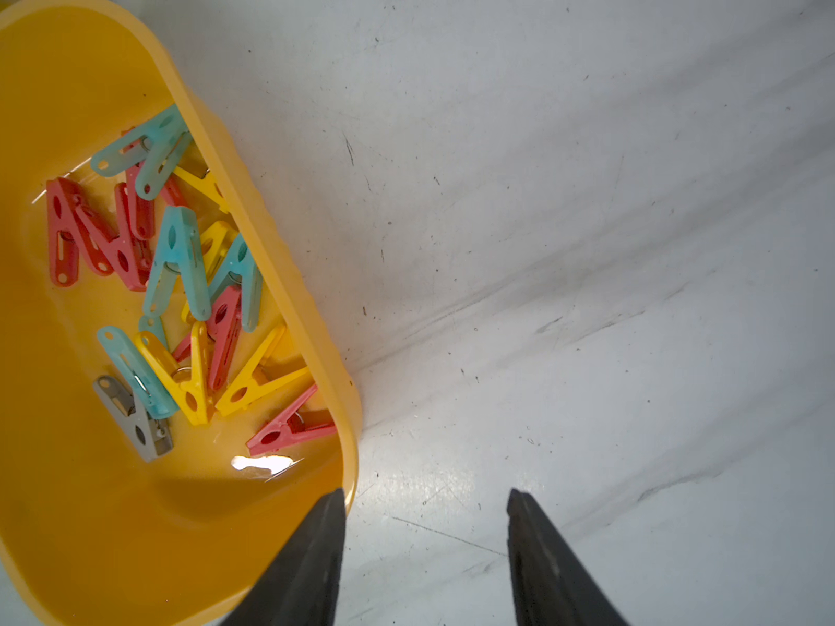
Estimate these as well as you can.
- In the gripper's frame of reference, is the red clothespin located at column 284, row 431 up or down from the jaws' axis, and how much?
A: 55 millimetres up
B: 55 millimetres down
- B
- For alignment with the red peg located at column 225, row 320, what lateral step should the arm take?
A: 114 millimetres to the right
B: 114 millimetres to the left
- B
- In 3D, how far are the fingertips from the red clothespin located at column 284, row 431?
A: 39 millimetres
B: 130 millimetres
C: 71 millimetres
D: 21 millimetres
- B
